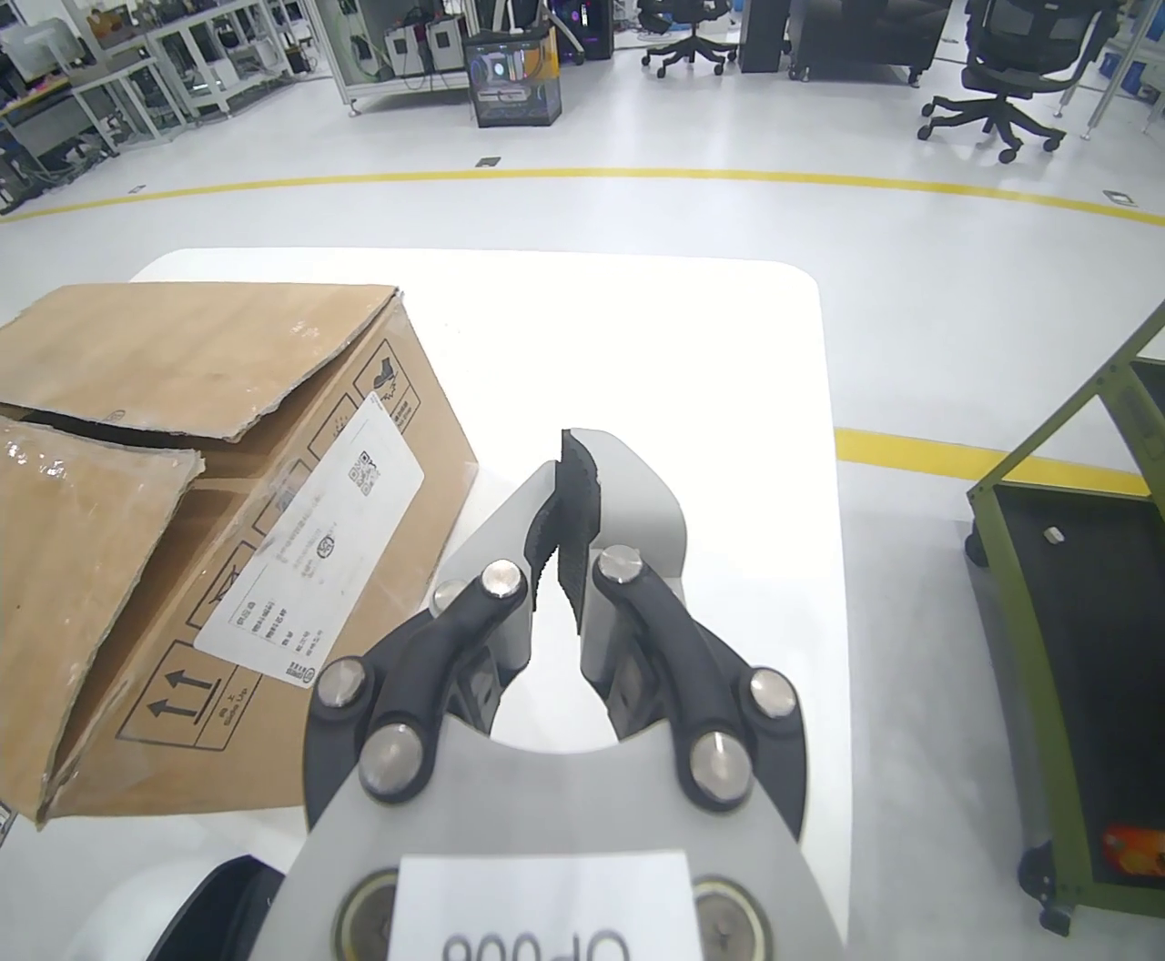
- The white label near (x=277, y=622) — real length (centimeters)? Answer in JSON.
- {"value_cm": 13.3}
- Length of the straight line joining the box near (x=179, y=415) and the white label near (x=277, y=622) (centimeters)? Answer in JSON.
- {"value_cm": 9.6}
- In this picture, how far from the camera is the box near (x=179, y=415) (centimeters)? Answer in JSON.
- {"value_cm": 17.2}
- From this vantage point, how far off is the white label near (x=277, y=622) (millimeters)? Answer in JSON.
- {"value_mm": 191}
